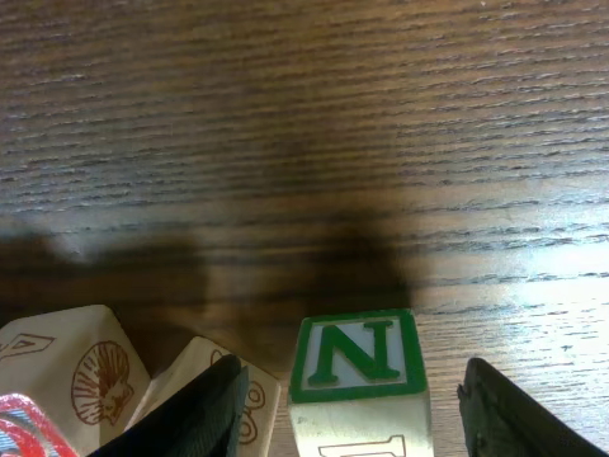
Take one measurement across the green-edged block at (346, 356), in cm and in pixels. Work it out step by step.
Real size ≈ 2.8 cm
Opposite edges: (296, 361), (420, 350)
Apparent size = √((420 − 296)² + (361 − 350)²) = 124 px
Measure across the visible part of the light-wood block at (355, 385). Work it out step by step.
Real size ≈ 2.8 cm
Opposite edges: (289, 389), (426, 382)
Apparent size = √((426 − 289)² + (389 − 382)²) = 137 px
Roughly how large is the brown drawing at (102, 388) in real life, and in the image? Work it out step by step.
Real size ≈ 1.8 cm
Opposite edges: (102, 342), (102, 419)
Apparent size = 419 − 342 = 77 px
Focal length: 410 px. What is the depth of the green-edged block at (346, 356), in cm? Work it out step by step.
Distance from the camera = focal length × real size ÷ apparent size = 410 × 2.8 ÷ 124 = 9.3 cm
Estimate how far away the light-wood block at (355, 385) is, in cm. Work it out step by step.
Distance from the camera = focal length × real size ÷ apparent size = 410 × 2.8 ÷ 137 = 8.4 cm
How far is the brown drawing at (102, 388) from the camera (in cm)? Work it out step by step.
Distance from the camera = focal length × real size ÷ apparent size = 410 × 1.8 ÷ 77 = 9.6 cm
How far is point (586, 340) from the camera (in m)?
0.11
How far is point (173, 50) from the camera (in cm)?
8.4
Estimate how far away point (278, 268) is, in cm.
10.5
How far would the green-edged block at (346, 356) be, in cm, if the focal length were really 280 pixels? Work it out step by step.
Distance from the camera = focal length × real size ÷ apparent size = 280 × 2.8 ÷ 124 = 6.3 cm
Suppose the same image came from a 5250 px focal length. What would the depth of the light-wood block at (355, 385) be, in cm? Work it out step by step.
Distance from the camera = focal length × real size ÷ apparent size = 5250 × 2.8 ÷ 137 = 107.3 cm
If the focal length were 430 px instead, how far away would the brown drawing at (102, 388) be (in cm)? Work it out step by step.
Distance from the camera = focal length × real size ÷ apparent size = 430 × 1.8 ÷ 77 = 10.1 cm
